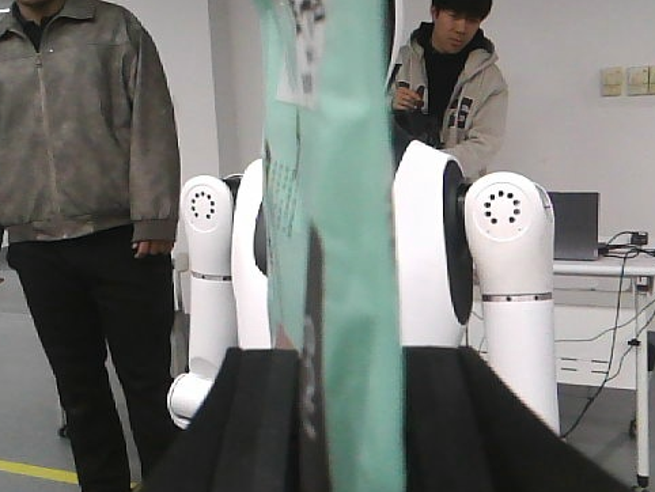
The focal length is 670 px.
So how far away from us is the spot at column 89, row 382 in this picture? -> 2.09 metres
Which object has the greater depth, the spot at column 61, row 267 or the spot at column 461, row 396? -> the spot at column 61, row 267
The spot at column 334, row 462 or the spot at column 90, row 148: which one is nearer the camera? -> the spot at column 334, row 462
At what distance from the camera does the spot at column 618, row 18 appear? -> 3.12 metres
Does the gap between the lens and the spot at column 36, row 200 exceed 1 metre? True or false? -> true
